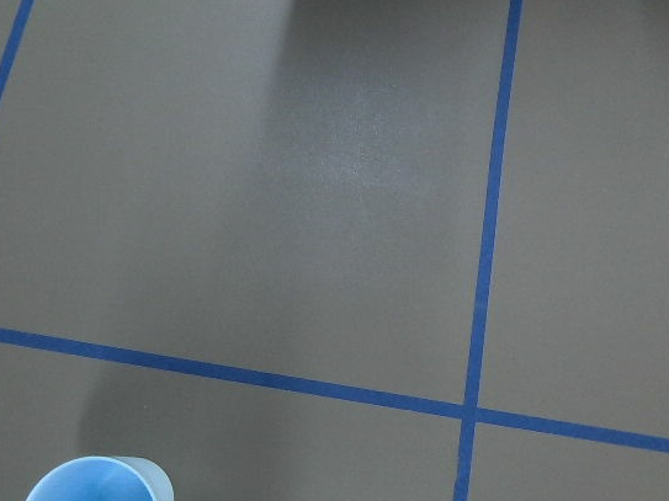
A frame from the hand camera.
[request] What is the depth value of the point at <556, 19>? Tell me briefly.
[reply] From where the picture was taken, the point at <556, 19> is about 490 millimetres away.
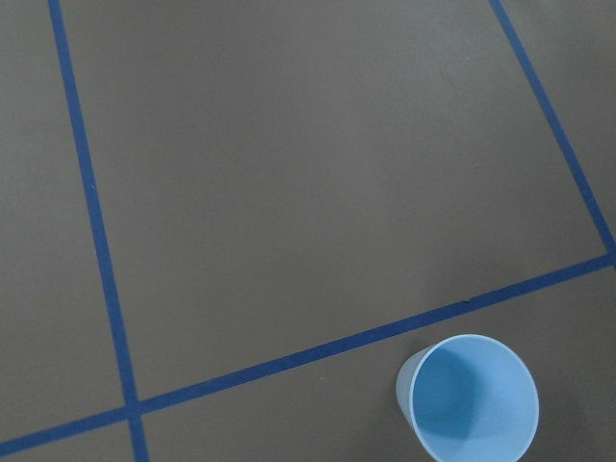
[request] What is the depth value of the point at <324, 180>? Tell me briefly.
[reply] From where the picture was taken, the point at <324, 180> is about 374 millimetres away.
